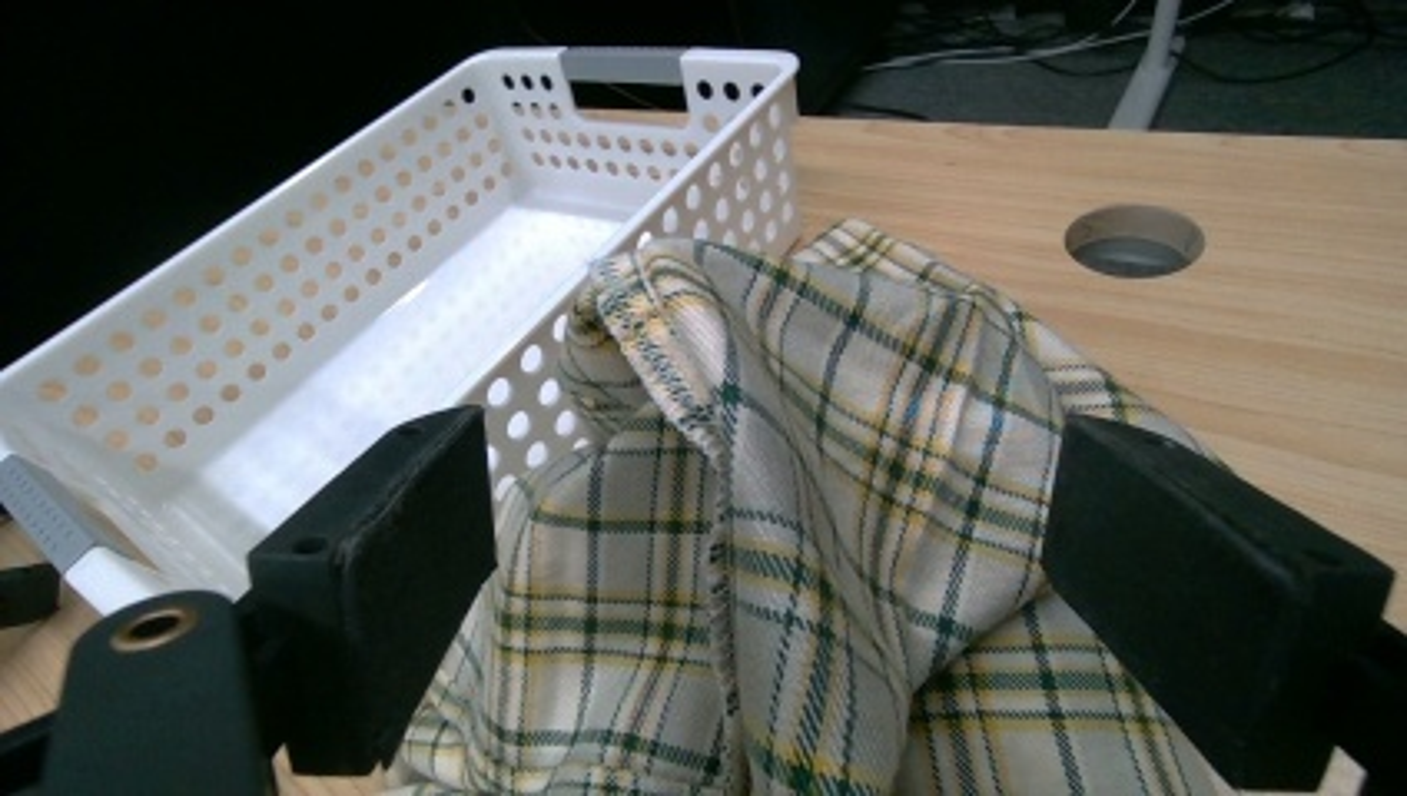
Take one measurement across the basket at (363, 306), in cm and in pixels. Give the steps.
True size ~ 28.7 cm
Edges: (60, 562), (796, 69)
Size in the image = sqrt((796 - 60)**2 + (562 - 69)**2) = 886 px
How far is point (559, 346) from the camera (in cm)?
22.6
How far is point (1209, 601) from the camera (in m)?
0.068
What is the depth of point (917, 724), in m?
0.126
